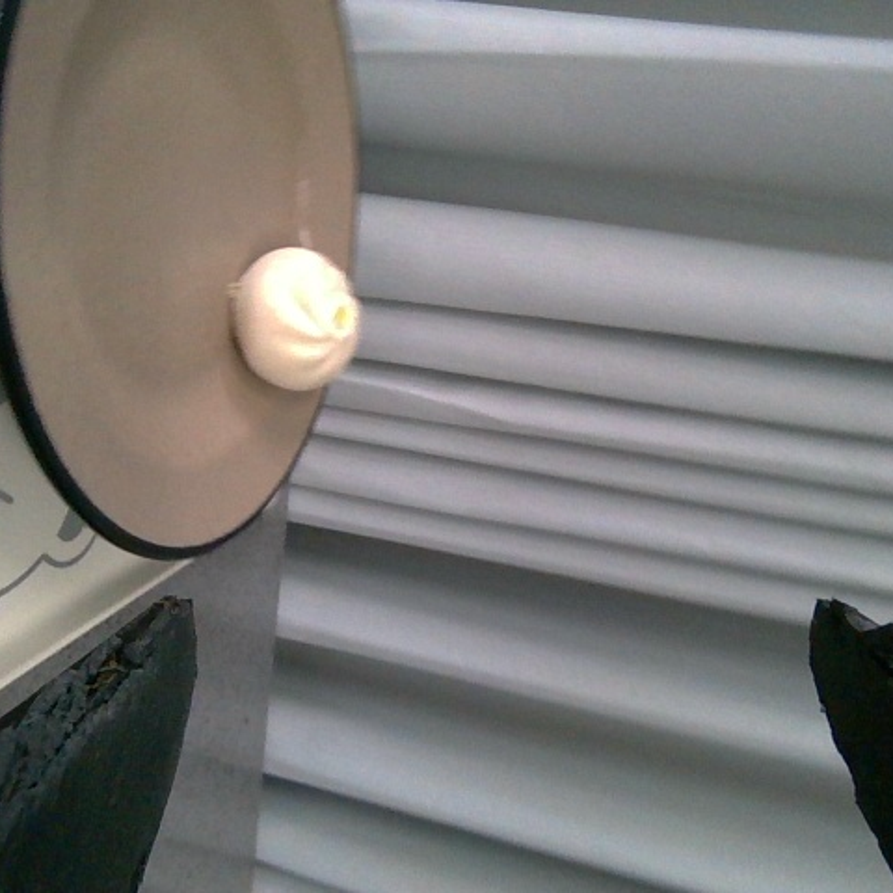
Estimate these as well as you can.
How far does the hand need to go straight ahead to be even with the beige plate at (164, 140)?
about 19.4 centimeters
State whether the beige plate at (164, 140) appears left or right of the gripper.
left
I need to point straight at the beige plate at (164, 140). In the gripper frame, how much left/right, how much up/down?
left 9.8 centimeters and up 3.7 centimeters
